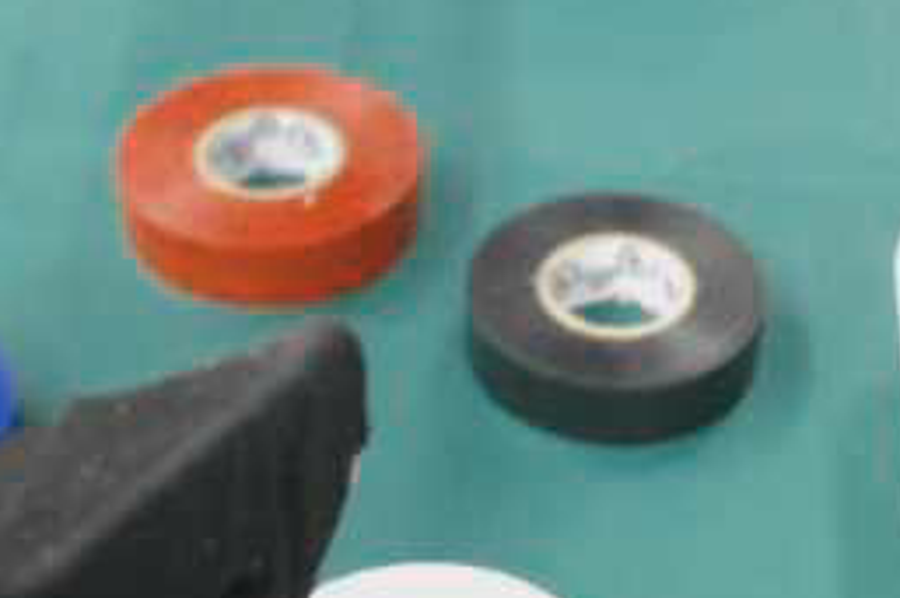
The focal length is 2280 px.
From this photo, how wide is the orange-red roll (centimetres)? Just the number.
7.2
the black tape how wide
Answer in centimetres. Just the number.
6.6
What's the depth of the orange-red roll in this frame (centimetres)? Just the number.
56.3
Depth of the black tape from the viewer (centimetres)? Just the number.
50.8
